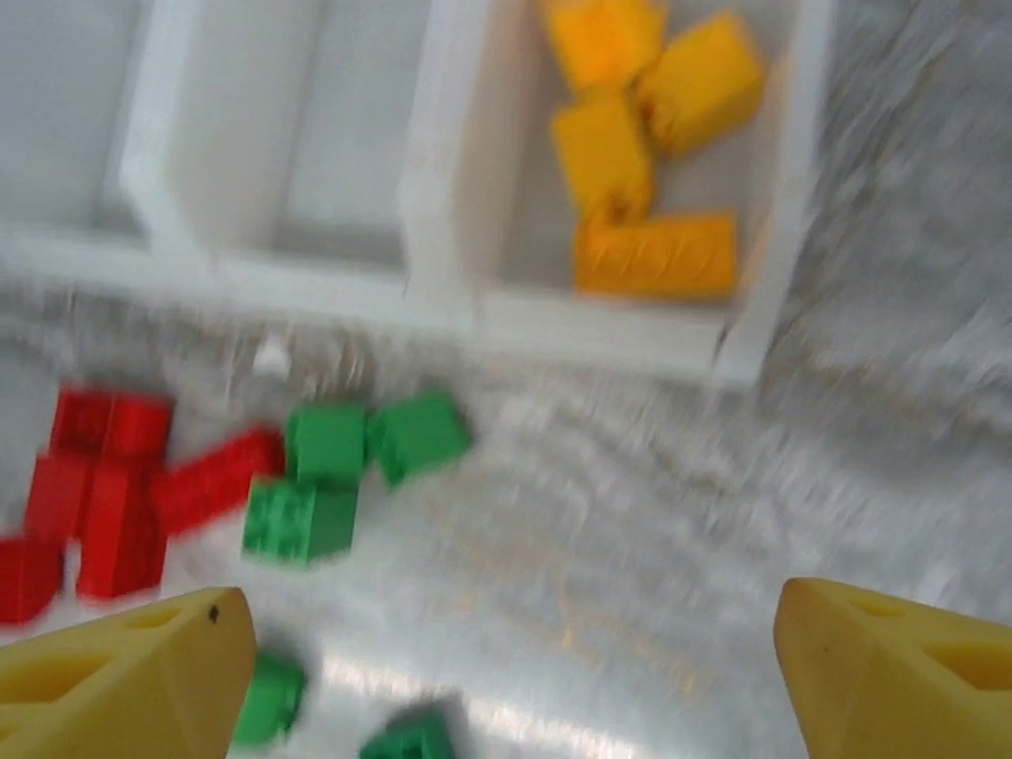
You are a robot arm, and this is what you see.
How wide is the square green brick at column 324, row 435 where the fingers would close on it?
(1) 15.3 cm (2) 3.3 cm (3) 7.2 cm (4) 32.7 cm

(2) 3.3 cm

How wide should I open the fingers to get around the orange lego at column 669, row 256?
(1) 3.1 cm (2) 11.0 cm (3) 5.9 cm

(1) 3.1 cm

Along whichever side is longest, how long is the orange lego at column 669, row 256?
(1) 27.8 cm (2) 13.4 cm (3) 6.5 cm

(3) 6.5 cm

